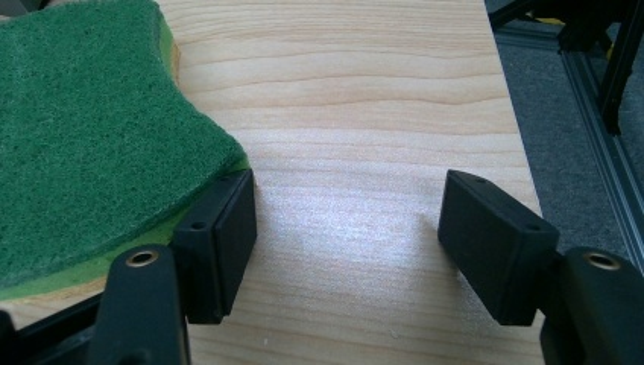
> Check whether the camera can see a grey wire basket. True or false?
False.
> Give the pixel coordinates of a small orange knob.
No small orange knob visible.
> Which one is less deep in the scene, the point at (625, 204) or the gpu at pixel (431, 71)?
Gpu not found.
> From the point at (413, 224), how far is the sponge at pixel (91, 137) (mm)?
Roughly 101mm.
